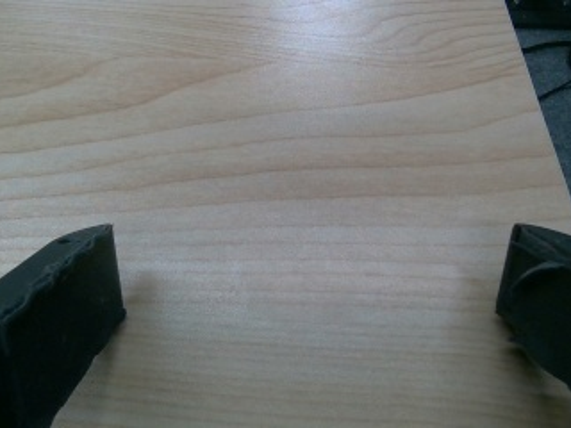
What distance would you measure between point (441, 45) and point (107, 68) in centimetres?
11.8

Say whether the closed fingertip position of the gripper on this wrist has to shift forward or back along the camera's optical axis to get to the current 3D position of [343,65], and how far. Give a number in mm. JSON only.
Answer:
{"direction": "forward", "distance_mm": 22}

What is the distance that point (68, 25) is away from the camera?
0.466 feet

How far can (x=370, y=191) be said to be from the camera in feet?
0.37

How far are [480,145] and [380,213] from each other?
0.135ft

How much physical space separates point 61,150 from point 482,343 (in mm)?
129

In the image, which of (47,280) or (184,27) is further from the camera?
(184,27)

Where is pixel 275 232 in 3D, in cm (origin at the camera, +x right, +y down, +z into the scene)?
(-0.3, 0.5, 10.6)

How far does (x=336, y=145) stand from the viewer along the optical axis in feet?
0.39

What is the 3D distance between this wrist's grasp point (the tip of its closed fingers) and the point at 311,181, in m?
0.02

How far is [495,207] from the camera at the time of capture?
11.1 cm

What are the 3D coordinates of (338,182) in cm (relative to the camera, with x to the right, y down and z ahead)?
(1.5, -0.9, 11.4)

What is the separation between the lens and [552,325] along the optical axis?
0.07 metres

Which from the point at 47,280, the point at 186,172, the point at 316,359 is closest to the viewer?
the point at 47,280

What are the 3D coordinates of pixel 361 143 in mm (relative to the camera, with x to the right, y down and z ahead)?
(23, -22, 120)

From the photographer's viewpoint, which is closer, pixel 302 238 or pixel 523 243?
pixel 523 243

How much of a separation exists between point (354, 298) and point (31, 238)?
88 mm

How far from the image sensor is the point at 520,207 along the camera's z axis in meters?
0.11

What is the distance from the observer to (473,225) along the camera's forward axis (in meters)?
0.11

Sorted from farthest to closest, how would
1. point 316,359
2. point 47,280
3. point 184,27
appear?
1. point 184,27
2. point 316,359
3. point 47,280

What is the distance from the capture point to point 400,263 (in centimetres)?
10.3

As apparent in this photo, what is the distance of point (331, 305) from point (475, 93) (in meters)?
0.09

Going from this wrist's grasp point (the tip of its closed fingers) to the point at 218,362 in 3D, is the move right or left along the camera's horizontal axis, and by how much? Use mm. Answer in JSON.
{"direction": "left", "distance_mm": 22}

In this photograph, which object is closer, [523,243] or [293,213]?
[523,243]

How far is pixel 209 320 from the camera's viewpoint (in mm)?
95

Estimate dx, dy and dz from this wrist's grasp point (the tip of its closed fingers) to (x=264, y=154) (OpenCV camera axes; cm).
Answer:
(-1.2, -2.5, 0.5)

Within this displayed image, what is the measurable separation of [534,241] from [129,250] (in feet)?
0.31
